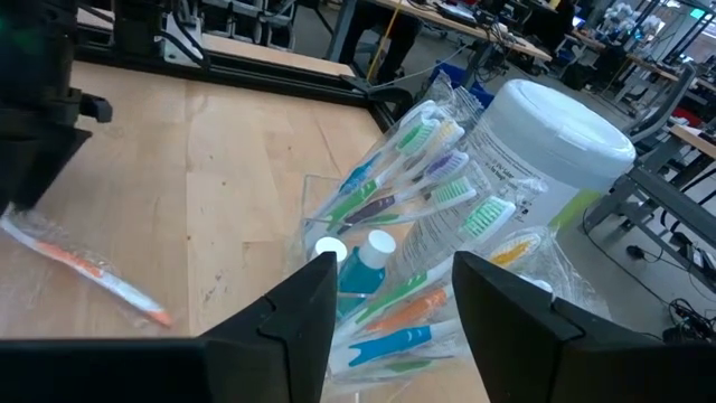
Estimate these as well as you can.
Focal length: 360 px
Could you estimate how far the point at (x=196, y=253) is from the camera in cm?
31.8 centimeters

Where along the depth axis is the point at (x=33, y=232), counting from the camera in cm?
27.9 centimeters

How much more distant than the point at (x=329, y=254) is the point at (x=52, y=33) in cm?
13.6 centimeters

What's the range from the camera to the point at (x=264, y=33) in cm?
202.5 centimeters

what's the real distance the point at (x=52, y=33) to the point at (x=445, y=175)
(Unit: cm)
28.1 centimeters

Depth reading at the point at (x=74, y=249) in cm?
28.2 centimeters

Tell me the distance from the viewpoint to the point at (x=445, y=175). (Unit: cm)
25.0 centimeters

